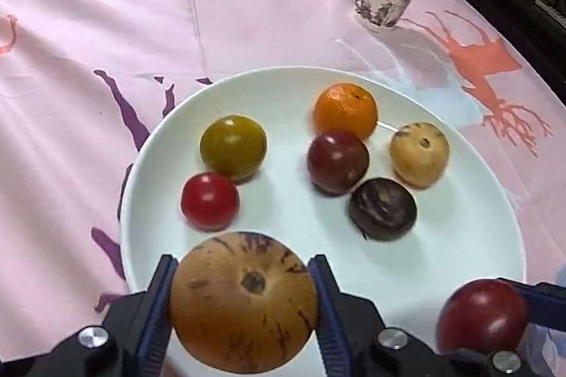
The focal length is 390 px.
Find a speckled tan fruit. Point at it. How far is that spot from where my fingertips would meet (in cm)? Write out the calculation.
Where the fingertips would meet: pixel (240, 266), depth ≈ 13.1 cm
Speckled tan fruit: pixel (243, 293), depth ≈ 9.4 cm
Forward = object depth - fingertip depth = 9.4 - 13.1 = -3.7 cm
Right of the fingertips ≈ 0.1 cm
Down from the fingertips ≈ -0.3 cm
Straight-line distance = √(forward² + right² + down²) = √((-3.7)² + 0.1² + (-0.3)²) = 3.7 cm
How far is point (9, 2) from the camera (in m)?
0.359
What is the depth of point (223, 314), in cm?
9.2
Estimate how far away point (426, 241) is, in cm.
24.1
